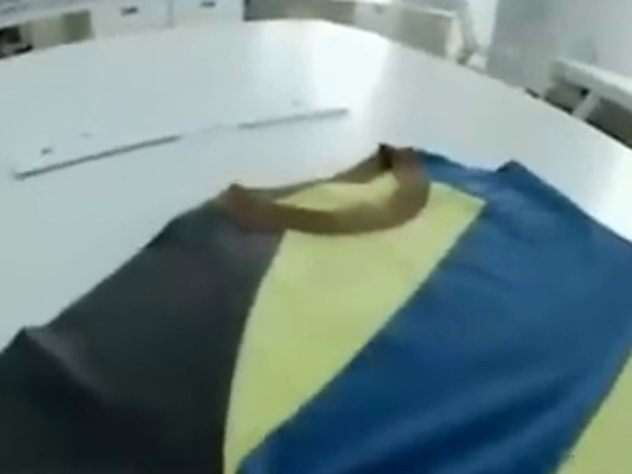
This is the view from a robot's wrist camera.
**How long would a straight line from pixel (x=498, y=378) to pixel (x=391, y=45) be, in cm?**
76.2 centimeters

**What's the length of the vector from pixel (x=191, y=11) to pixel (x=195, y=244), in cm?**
221.2 centimeters

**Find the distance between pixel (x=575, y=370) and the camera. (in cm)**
17.3 centimeters

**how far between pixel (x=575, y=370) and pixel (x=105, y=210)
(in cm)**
25.5 centimeters

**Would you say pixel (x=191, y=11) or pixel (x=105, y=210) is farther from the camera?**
pixel (x=191, y=11)

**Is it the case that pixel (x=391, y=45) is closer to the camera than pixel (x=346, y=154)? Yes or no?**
no

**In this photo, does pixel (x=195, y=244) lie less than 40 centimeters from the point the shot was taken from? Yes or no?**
yes

